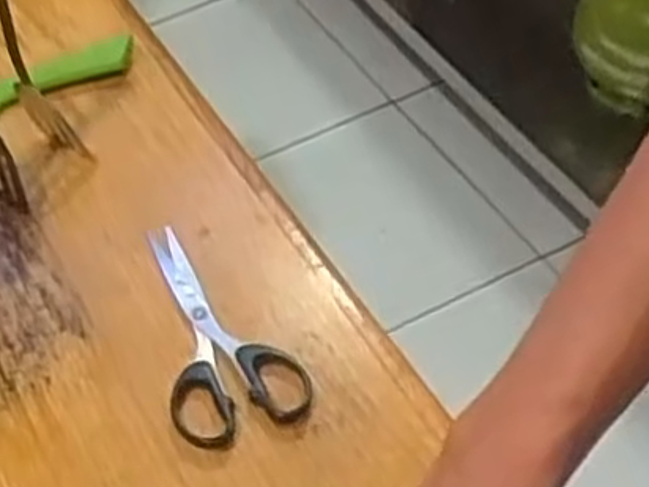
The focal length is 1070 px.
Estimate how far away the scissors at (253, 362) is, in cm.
60.1
